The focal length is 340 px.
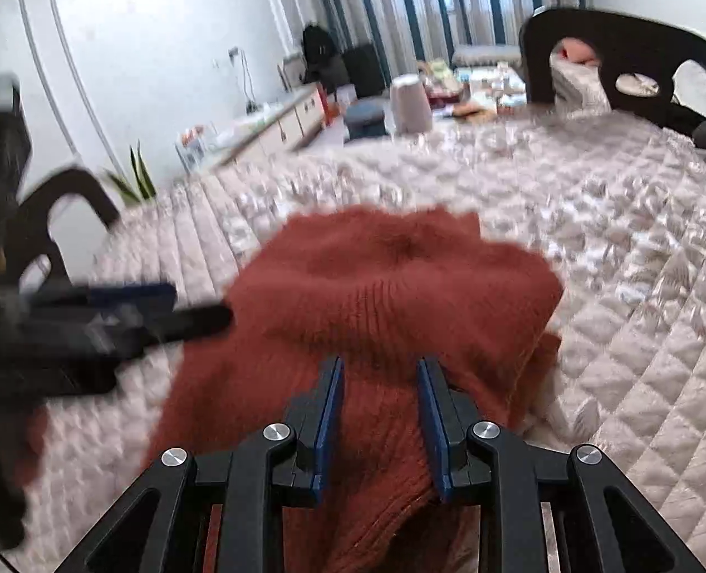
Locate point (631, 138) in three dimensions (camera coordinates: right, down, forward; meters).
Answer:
(0.332, -0.179, 0.281)

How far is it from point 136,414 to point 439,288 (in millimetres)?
238

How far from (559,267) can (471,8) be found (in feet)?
12.861

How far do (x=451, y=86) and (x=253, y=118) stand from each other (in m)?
1.394

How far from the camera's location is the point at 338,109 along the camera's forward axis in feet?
9.729

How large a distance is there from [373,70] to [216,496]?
3.894 m

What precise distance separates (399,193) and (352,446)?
26.2 cm

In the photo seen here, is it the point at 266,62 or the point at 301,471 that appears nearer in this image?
the point at 301,471

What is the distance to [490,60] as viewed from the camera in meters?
2.406

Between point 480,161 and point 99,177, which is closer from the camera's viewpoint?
point 480,161

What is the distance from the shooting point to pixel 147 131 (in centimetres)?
148.6

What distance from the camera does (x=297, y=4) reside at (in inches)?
105.26

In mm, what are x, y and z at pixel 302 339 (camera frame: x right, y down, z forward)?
(-23, 24, 152)

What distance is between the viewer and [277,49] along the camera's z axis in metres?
2.553

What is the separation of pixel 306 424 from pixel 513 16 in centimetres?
412.0

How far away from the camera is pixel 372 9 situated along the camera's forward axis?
285.5 centimetres

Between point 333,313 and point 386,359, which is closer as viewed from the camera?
point 386,359

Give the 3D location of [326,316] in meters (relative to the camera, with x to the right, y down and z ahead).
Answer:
(-0.012, 0.013, 0.154)

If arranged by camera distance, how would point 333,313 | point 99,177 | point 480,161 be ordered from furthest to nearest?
point 99,177 > point 480,161 > point 333,313

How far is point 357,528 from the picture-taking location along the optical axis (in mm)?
90

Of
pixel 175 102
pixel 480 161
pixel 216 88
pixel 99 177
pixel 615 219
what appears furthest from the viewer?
pixel 216 88

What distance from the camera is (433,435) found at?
0.082 meters

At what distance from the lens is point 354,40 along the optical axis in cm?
318.6
